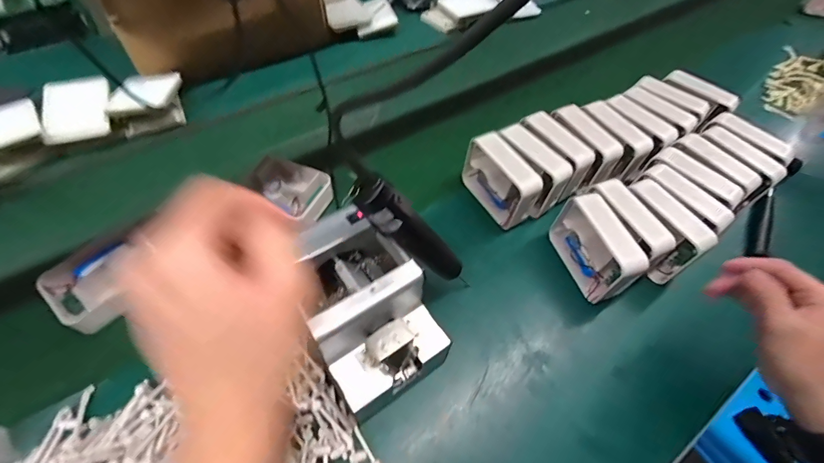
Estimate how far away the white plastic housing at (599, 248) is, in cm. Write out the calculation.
Endpoints: (564, 205), (627, 288)
True size ≈ 14.5 cm
Size in pixels = √((627 − 564)² + (288 − 205)²) = 104 px
Focal length ≈ 380 px
Distance = focal length × true size ÷ size in pixels = 380 × 14.5 ÷ 104 = 53.0 cm
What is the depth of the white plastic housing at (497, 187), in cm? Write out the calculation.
Endpoints: (468, 146), (530, 211)
True size ≈ 13.8 cm
Size in pixels = √((530 − 468)² + (211 − 146)²) = 90 px
Distance = focal length × true size ÷ size in pixels = 380 × 13.8 ÷ 90 = 58.3 cm
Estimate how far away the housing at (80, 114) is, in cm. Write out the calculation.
Endpoints: (41, 116), (108, 117)
True size ≈ 11.7 cm
Size in pixels = √((108 − 41)² + (117 − 116)²) = 67 px
Distance = focal length × true size ÷ size in pixels = 380 × 11.7 ÷ 67 = 66.4 cm
